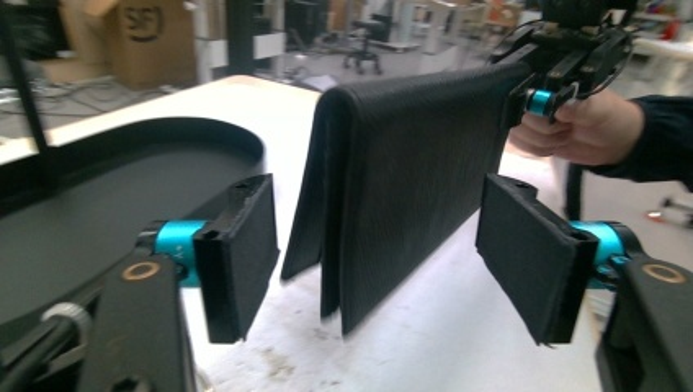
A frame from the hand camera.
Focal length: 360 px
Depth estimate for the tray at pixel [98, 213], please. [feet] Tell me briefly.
Roughly 0.9 feet from the viewpoint.
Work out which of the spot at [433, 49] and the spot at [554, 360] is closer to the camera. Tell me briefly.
The spot at [554, 360], I think.
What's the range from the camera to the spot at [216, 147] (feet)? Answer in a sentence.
The spot at [216, 147] sits about 1.3 feet away.
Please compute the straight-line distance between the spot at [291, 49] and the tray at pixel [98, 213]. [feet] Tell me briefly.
Just about 12.0 feet.
